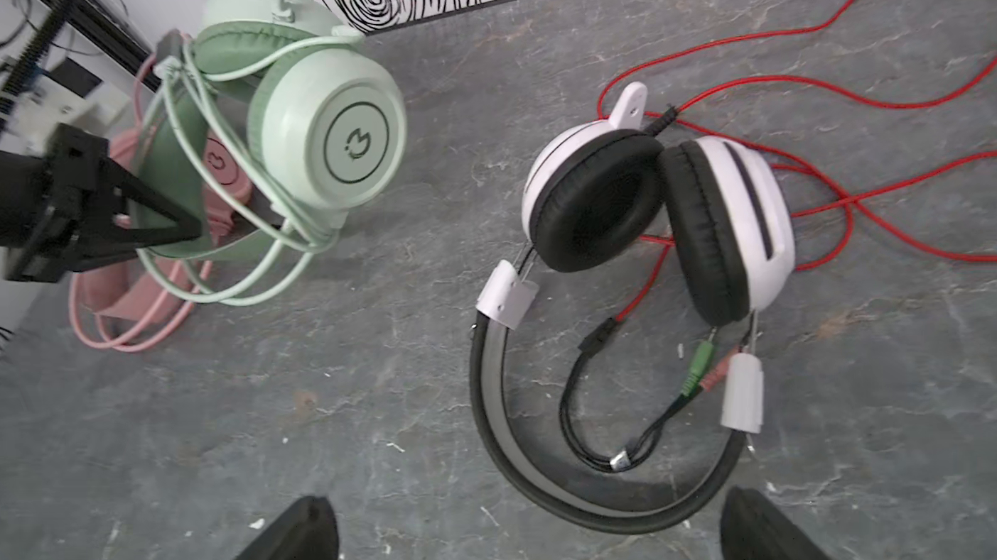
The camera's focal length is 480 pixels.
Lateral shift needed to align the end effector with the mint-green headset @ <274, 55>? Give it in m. Maybe 0.150 m left.
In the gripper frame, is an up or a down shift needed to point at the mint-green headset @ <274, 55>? Move up.
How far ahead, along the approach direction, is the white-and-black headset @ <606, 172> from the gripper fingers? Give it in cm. 19.7 cm forward.
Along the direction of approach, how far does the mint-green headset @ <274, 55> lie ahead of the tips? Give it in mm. 248 mm.
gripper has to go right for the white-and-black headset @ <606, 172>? Yes
